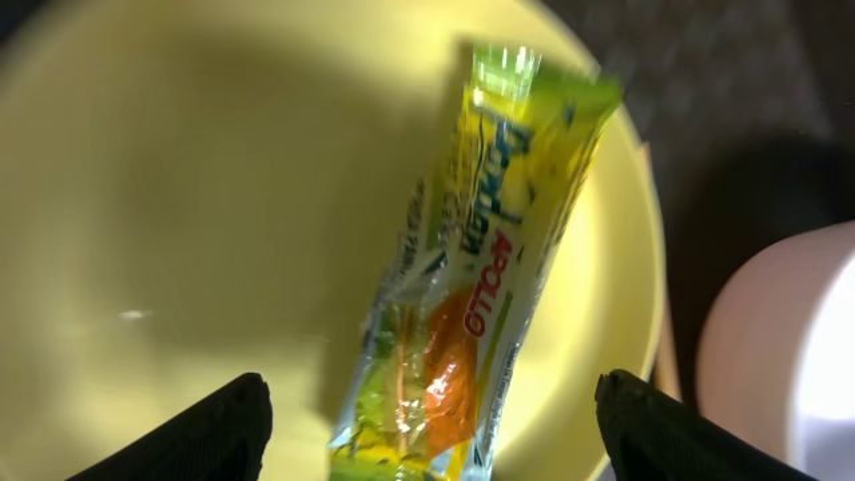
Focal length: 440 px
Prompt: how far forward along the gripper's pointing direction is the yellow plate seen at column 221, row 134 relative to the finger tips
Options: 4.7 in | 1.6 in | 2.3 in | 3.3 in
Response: 2.3 in

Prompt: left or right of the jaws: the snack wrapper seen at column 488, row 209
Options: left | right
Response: right

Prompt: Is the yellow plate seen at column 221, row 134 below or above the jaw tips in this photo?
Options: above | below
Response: above

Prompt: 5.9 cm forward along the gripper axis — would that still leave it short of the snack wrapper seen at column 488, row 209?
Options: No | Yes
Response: No

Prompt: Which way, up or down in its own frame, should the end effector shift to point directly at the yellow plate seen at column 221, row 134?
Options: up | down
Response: up

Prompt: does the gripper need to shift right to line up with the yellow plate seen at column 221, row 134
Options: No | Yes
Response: No

